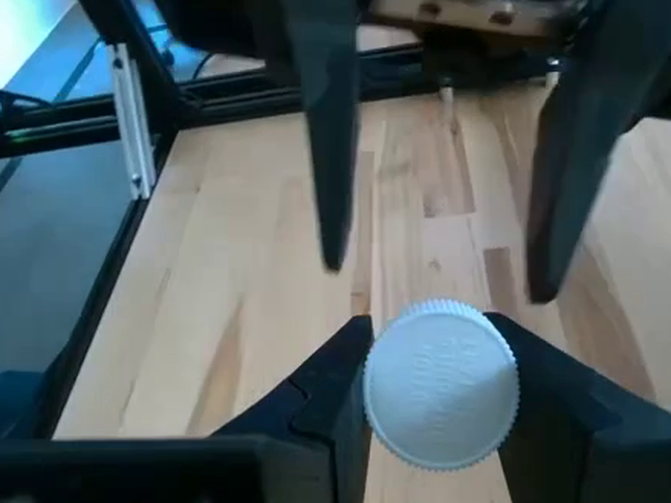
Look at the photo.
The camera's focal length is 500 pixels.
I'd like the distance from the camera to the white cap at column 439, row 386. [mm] 79 millimeters.
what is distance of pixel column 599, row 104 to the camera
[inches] 4.0 inches.
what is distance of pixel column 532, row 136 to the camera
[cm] 44.0 centimeters.
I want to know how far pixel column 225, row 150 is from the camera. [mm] 536 millimeters.
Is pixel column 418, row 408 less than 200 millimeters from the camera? Yes.
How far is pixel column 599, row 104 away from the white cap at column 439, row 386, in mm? 71 millimeters.
